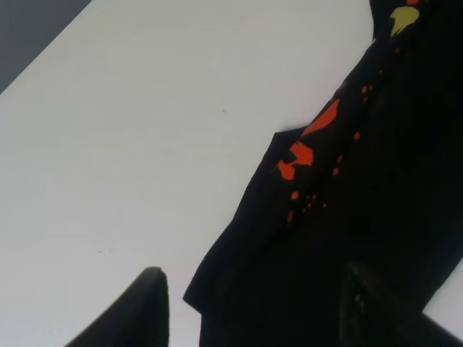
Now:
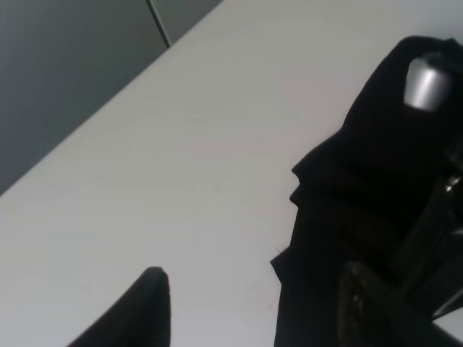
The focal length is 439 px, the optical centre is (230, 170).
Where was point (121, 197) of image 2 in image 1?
[116, 139]
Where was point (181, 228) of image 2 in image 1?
[191, 172]
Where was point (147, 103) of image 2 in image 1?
[136, 19]
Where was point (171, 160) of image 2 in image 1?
[171, 90]
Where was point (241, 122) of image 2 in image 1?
[256, 36]
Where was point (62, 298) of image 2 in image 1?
[59, 259]
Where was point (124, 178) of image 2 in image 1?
[117, 116]
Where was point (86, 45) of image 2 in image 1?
out of view
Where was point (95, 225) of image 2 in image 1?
[89, 173]
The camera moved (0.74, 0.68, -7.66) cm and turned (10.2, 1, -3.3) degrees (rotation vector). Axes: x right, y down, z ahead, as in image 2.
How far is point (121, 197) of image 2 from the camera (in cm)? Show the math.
In image 1: (116, 139)
Lens distortion: small
Without the rotation = (116, 139) rotated by (-10.2, -1, 3.3) degrees = (107, 211)
Shift in x = 107 - 121 = -14 px
Pixels from centre = 107 - 230 = -123 px
Depth = (focal length * move right - pixels from centre * move ahead) / shift = (439 * 0.74 - (-123) * (-7.66)) / (-14) = (324.86 - 942.18) / (-14) = -617.32 / (-14) = 44.1 cm
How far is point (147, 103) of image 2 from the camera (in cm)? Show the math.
In image 1: (136, 19)
Lens distortion: small
Without the rotation = (136, 19) rotated by (-10.2, -1, 3.3) degrees = (139, 97)
Shift in x = 139 - 147 = -8 px, too small to triangulate
Depth ~ 48.0 cm
